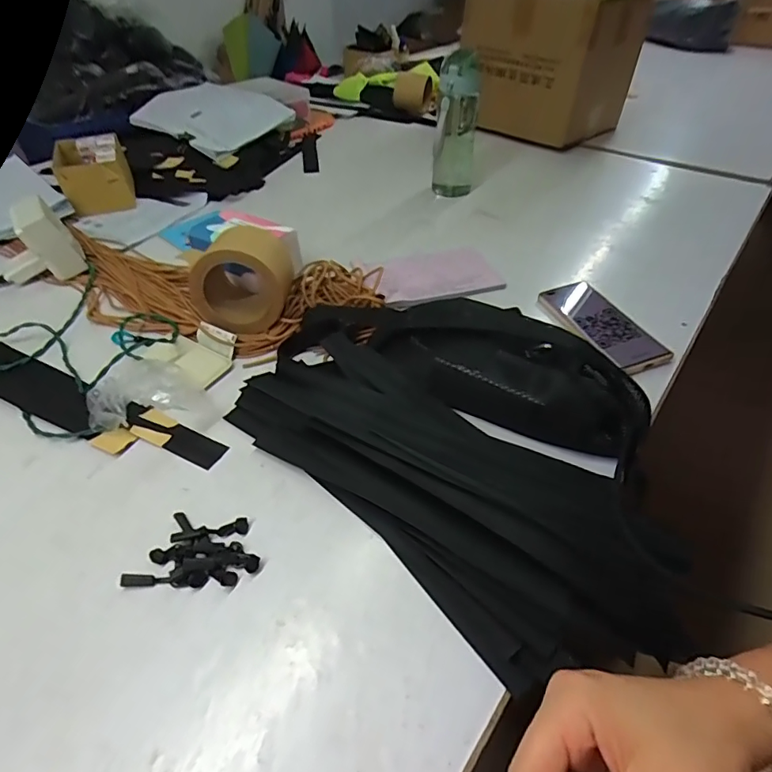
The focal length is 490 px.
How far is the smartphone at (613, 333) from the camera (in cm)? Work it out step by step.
Edge pixels: (555, 287), (653, 367)
Real size across the view ≈ 15.7 cm
Size in the image = √((653 - 555)² + (367 - 287)²) = 127 px
Depth = focal length · real size / size in the image = 490 · 15.7 / 127 = 60.6 cm
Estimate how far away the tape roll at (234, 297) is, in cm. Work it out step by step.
Edge pixels: (241, 225), (241, 334)
Real size across the view ≈ 13.4 cm
Size in the image = 334 - 225 = 109 px
Depth = focal length · real size / size in the image = 490 · 13.4 / 109 = 60.2 cm
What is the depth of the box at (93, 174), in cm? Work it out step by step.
Edge pixels: (53, 174), (132, 175)
Real size across the view ≈ 13.8 cm
Size in the image = √((132 - 53)² + (175 - 174)²) = 79 px
Depth = focal length · real size / size in the image = 490 · 13.8 / 79 = 85.6 cm
